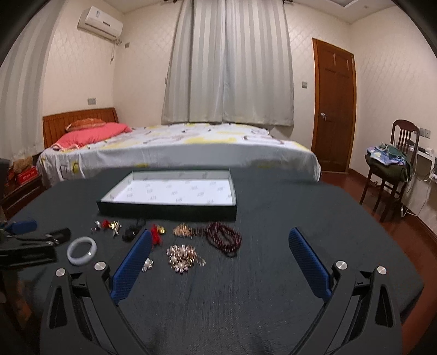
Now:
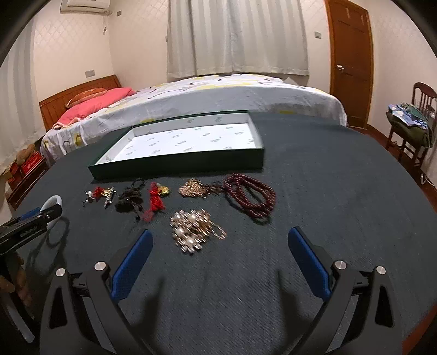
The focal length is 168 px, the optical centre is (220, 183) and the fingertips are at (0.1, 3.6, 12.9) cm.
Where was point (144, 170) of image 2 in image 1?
[144, 212]
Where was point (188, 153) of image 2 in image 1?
[180, 205]
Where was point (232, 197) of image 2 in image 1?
[211, 238]
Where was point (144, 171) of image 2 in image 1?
[144, 212]
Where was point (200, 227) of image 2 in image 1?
[188, 256]
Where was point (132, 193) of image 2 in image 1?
[136, 229]
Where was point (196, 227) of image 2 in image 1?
[185, 257]
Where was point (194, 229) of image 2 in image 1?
[184, 257]
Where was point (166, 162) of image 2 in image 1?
[163, 208]
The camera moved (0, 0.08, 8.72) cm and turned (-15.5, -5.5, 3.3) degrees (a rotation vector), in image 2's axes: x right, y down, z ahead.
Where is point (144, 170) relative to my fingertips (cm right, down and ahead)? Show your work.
Match in image 1: (144, 212)
Lens distortion: too large to triangulate
Estimated depth ≈ 25.5 cm
Right of the camera ≈ -12.5 cm
Down from the camera ≈ -2.1 cm
Offset = (right, down, depth) − fingertips = (-12.5, -2.1, 25.5) − (0.1, 3.6, 12.9) = (-12.6, -5.7, 12.6) cm
Between the fingers? no
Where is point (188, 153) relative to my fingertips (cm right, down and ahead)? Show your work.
Match in image 1: (180, 205)
Lens distortion: small
With the camera's turn undone = (180, 205) rotated by (15.5, 5.5, -3.3) degrees = (197, 161)
Disparity in x = 197 − 188 = 9 px, too small to triangulate
Estimated depth ≈ 23.3 cm
Right of the camera ≈ -4.6 cm
Down from the camera ≈ -4.3 cm
Offset = (right, down, depth) − fingertips = (-4.6, -4.3, 23.3) − (0.1, 3.6, 12.9) = (-4.7, -7.9, 10.4) cm
Between the fingers? no
